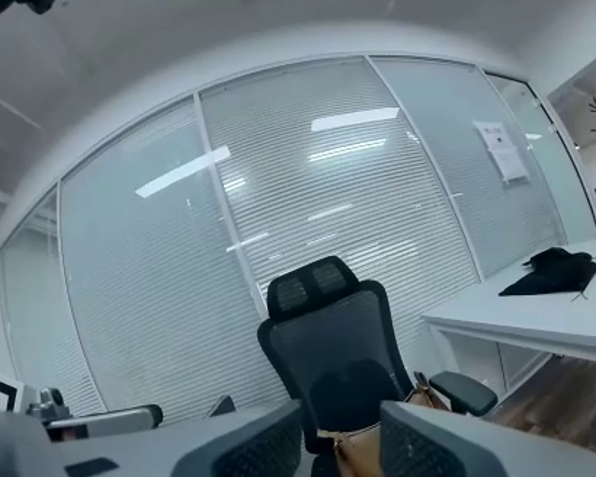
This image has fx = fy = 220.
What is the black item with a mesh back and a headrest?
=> It is an office chair.
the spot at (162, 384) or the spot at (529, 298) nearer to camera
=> spot at (529, 298)
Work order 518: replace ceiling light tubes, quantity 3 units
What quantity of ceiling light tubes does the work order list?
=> 3 units
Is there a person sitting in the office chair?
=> No, it's unoccupied.
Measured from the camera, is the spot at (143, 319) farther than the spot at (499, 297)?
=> yes
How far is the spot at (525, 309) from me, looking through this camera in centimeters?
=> 41.8
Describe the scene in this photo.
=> This is an office seen through a wide-angle lens, with a row of glass partitions covered by blinds behind the furniture. A black mesh seat stands in the middle with a tan item on it, and a white desk to the right holds something dark and soft. The dark, textured fingers of a gripper show at the bottom.
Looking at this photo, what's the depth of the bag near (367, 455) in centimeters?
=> 34.1
